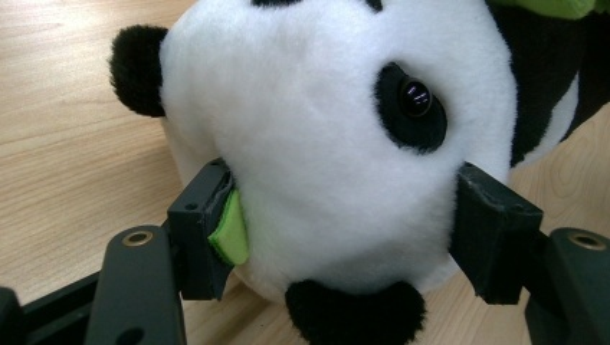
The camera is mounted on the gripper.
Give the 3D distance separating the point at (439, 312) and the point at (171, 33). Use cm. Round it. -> 17
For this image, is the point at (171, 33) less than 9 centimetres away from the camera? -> no
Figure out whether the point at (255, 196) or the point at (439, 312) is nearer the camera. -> point at (255, 196)
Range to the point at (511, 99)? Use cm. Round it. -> 9
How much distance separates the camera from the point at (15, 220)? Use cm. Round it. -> 12
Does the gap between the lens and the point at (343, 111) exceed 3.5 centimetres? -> yes
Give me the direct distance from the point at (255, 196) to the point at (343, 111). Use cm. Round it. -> 3
